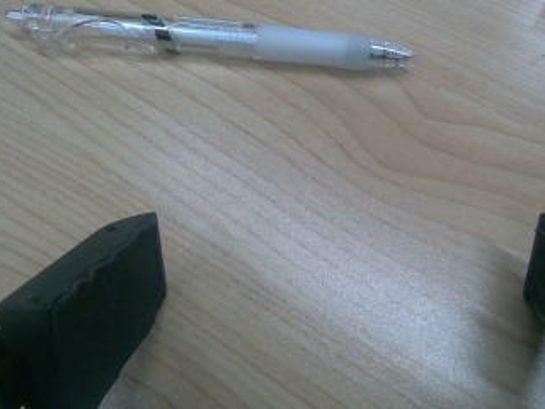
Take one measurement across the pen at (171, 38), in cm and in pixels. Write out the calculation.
True size ≈ 14.6 cm
Edges: (13, 25), (410, 60)
Size in the image = √((410 - 13)² + (60 - 25)²) = 399 px
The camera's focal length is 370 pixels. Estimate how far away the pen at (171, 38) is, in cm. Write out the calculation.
Distance from the camera = focal length · true size / size in the image = 370 · 14.6 / 399 = 13.5 cm
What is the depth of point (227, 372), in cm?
8.8
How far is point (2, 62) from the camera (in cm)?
13.4
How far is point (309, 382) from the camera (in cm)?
8.7
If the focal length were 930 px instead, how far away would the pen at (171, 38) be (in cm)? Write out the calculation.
Distance from the camera = focal length · true size / size in the image = 930 · 14.6 / 399 = 34.0 cm
